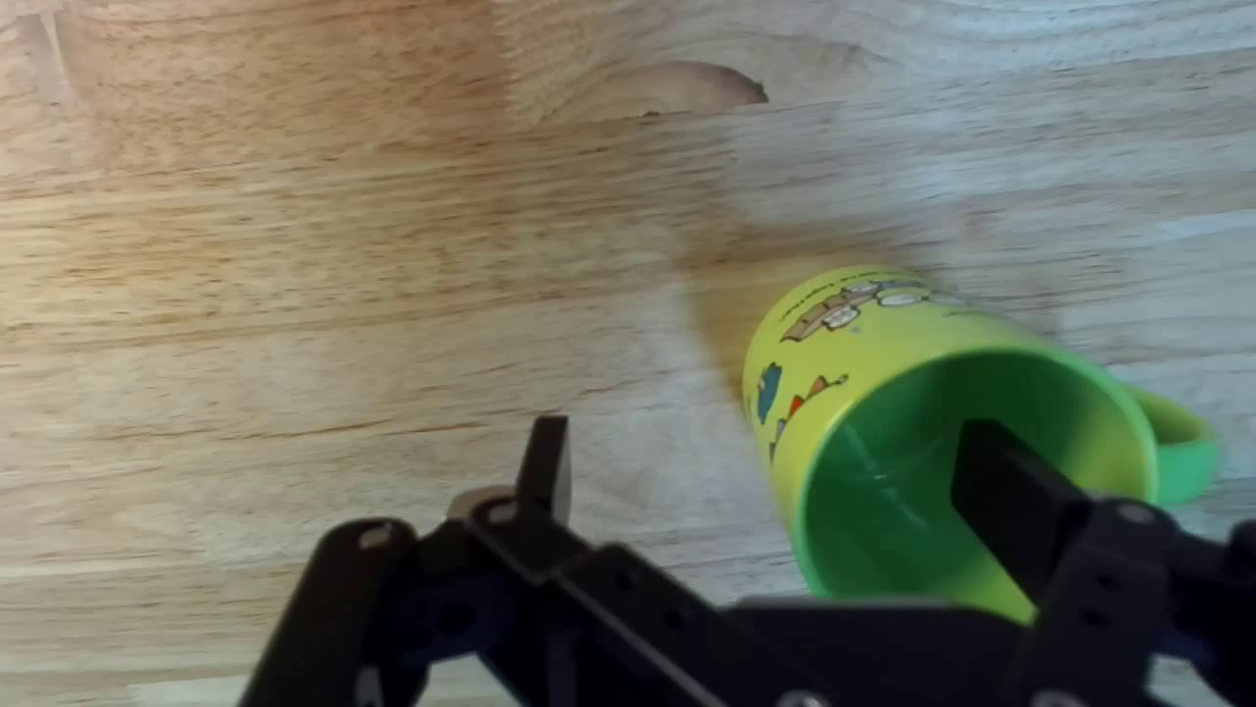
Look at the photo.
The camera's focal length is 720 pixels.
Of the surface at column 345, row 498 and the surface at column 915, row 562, the surface at column 915, row 562 is higher.
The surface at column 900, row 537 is 0.047 m above the table.
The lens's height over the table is 0.247 m.
